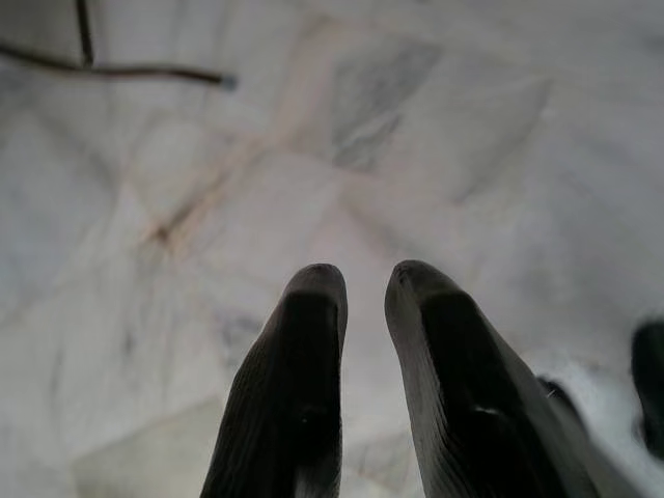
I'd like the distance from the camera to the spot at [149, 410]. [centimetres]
80 cm
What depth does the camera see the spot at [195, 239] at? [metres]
0.80 m
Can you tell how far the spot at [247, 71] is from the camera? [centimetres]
82 cm
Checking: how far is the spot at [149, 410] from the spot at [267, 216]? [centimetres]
43 cm
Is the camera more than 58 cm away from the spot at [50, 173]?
Yes
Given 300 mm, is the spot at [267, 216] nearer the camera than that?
No
